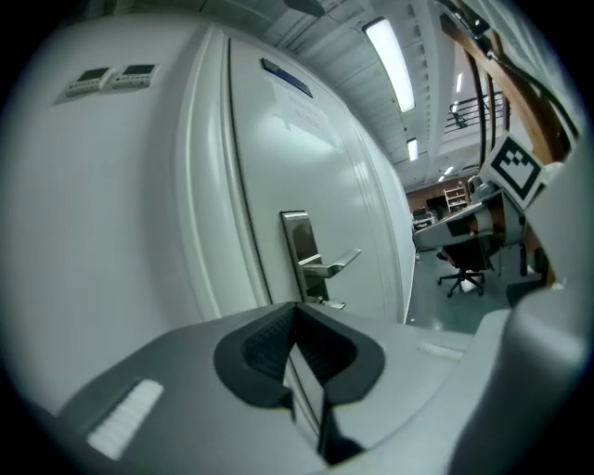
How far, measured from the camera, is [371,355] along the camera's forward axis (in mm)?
43

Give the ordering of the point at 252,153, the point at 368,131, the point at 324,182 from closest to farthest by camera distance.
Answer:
1. the point at 252,153
2. the point at 324,182
3. the point at 368,131

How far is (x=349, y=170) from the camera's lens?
1.769ft

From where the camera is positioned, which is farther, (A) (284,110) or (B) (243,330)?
(A) (284,110)

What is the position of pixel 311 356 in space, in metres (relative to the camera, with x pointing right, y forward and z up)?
(0.011, 0.084, -0.087)

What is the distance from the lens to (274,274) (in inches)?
8.96

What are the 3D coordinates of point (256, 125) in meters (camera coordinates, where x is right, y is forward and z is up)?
(-0.087, 0.254, 0.247)

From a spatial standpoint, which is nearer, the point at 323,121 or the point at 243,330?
the point at 243,330

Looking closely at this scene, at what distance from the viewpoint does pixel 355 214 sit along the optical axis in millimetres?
489

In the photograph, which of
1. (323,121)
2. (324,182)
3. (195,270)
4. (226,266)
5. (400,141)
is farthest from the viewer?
(400,141)

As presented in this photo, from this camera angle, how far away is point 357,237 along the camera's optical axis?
465 millimetres

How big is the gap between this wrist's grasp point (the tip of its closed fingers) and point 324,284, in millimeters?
186

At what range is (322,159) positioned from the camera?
0.404 meters

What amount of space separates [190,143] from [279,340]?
0.256 m

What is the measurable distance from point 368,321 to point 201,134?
0.299 metres

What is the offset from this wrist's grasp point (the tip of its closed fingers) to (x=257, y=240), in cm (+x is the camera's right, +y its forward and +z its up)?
(-7.0, 10.9, 4.9)

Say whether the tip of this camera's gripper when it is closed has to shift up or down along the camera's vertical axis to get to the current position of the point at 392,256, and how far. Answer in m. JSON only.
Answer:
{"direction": "down", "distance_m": 0.066}

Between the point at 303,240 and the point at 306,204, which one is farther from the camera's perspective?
the point at 306,204

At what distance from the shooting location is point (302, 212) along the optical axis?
0.287 m

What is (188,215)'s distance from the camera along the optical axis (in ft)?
0.461

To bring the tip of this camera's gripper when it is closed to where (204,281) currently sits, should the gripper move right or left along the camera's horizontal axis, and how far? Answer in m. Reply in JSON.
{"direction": "left", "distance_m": 0.114}

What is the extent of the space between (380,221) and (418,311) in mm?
1255

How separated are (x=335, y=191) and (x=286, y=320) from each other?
0.402 metres

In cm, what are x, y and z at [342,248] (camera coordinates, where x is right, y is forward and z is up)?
(12.7, 38.0, -2.9)

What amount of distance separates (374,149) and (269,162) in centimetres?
159.3

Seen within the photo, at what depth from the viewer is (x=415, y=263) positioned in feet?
6.993

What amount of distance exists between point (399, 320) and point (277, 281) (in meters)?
1.092
